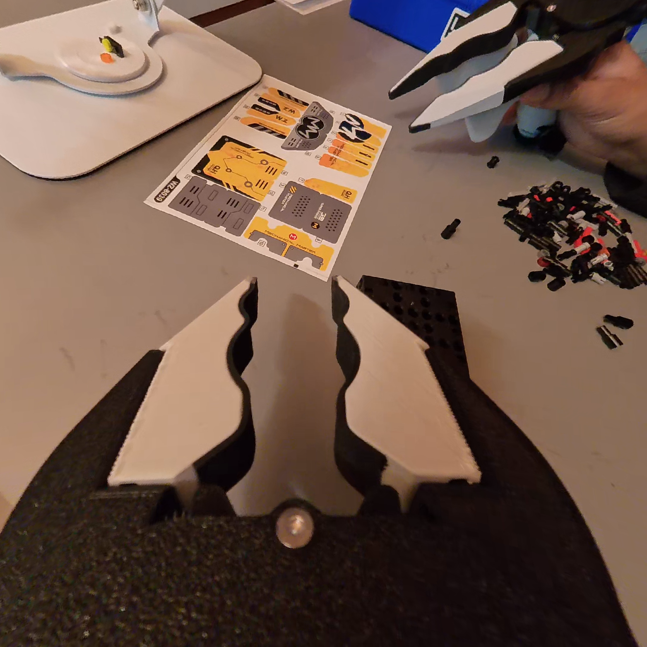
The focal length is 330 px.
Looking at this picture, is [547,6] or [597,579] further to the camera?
[547,6]

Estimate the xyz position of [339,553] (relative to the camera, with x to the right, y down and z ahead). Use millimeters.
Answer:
(2, 33, 50)

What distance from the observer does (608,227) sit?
308 mm

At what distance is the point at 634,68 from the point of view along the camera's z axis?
26.2 cm

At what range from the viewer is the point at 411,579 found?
0.160 ft

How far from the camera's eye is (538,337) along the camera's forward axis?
0.234 m

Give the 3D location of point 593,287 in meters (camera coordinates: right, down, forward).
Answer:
(0.203, -0.029, 0.271)

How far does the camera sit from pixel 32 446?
0.135 metres

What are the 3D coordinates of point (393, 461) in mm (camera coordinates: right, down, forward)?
(13, 27, 68)

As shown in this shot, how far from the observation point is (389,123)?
0.311 metres

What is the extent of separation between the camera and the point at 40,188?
19.0cm

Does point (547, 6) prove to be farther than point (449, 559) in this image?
Yes

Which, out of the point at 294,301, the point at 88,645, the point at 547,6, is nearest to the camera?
the point at 88,645

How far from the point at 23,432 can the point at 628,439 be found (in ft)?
1.045

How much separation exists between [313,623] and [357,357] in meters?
0.059

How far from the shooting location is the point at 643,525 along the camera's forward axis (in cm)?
19.1

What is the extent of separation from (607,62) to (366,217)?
0.694 ft

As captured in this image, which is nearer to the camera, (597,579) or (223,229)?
(597,579)

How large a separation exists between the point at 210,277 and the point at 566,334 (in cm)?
23.9

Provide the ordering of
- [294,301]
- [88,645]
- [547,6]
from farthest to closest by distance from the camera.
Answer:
[547,6], [294,301], [88,645]

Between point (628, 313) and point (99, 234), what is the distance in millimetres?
369

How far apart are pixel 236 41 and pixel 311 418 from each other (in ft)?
1.207

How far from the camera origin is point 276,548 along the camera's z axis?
0.050 meters
